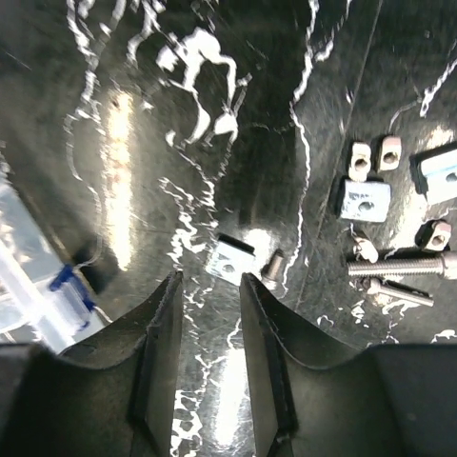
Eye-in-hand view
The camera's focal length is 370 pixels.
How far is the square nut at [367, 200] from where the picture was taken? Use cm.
Around 15.5 centimetres.
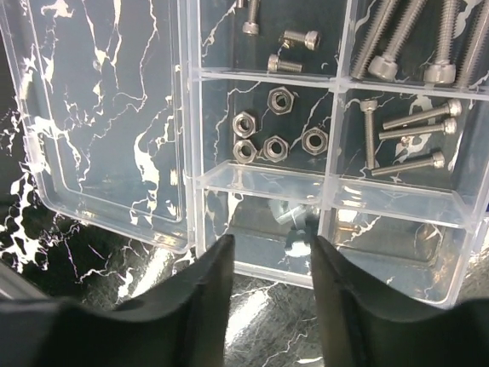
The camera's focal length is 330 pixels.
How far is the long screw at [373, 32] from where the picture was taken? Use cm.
Around 14.9 centimetres.
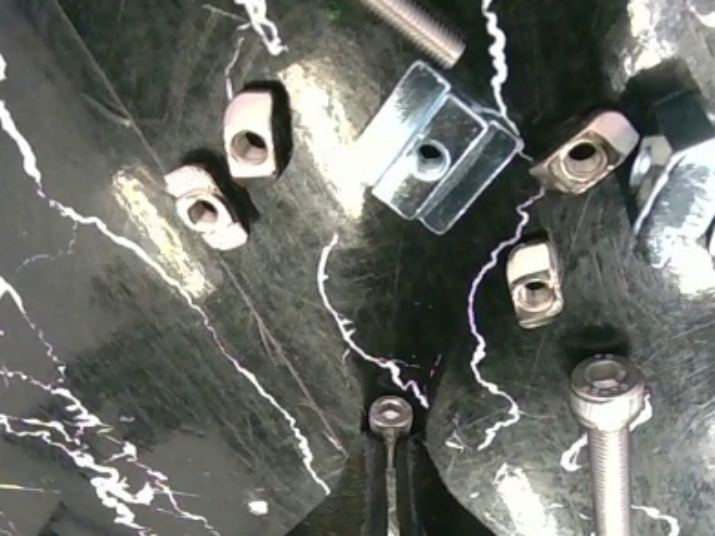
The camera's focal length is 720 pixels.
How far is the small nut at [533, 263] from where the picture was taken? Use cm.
Around 11.6 centimetres.
